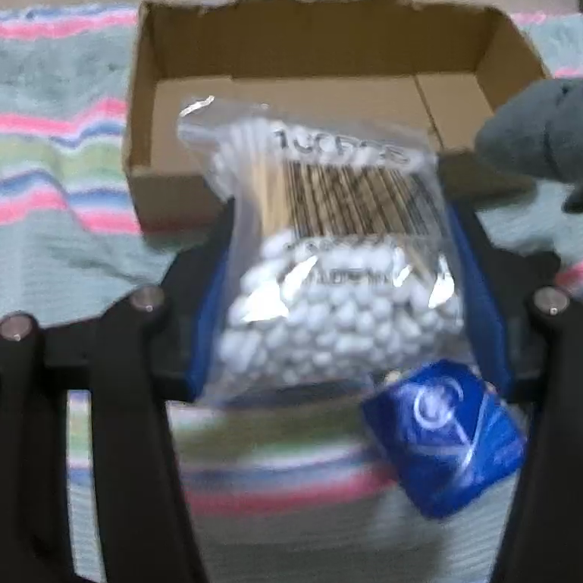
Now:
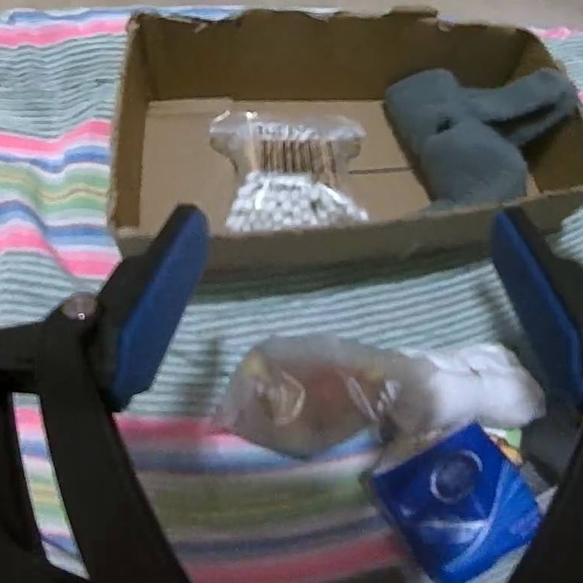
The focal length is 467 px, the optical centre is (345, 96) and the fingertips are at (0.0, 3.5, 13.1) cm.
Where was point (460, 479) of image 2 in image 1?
[442, 404]
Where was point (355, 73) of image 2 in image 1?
[340, 52]
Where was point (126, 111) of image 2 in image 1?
[137, 85]
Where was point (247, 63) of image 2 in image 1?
[244, 44]
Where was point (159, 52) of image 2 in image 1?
[165, 36]
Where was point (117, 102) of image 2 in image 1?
[129, 81]
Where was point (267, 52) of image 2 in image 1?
[261, 35]
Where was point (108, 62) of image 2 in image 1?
[120, 50]
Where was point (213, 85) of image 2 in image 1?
[214, 64]
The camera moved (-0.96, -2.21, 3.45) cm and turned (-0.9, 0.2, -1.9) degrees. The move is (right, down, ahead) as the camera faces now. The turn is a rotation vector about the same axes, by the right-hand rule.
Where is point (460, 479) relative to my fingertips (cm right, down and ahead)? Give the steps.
Match in image 1: (442, 404)
Lens distortion: too large to triangulate
Depth: about 14.2 cm
Right of the camera: about 4.8 cm
Down from the camera: about 16.1 cm
From the fingertips = (right, down, depth) - fingertips = (4.8, 16.1, 14.2) - (0.0, 3.5, 13.1) = (4.8, 12.6, 1.1) cm
Between the fingers? no
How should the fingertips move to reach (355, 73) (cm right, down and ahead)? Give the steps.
Match in image 1: (340, 52)
Lens distortion: small
Corrected for the turn = (340, 52) rotated by (0.9, -0.2, 1.9) degrees = (340, 44)
Disparity in y = 44 - 73 = -29 px
Pixels from centre = 44 - 96 = -52 px
Depth = (focal length * move down - pixels from centre * move ahead) / disparity = (467 * (-2.21) - (-52) * 3.45) / (-29) = (-1032.07 - (-179.4)) / (-29) = -852.67 / (-29) = 29.4 cm
Right of the camera = (x - centre x) * depth / focal length = (355 - 345) * 29.4 / 467 = 0.6 cm
Down from the camera = (y - centre y) * depth / focal length = (73 - 96) * 29.4 / 467 = -1.4 cm
From the fingertips = (right, down, depth) - fingertips = (0.6, -1.4, 29.4) - (0.0, 3.5, 13.1) = (0.6, -4.9, 16.3) cm
Between the fingers? no
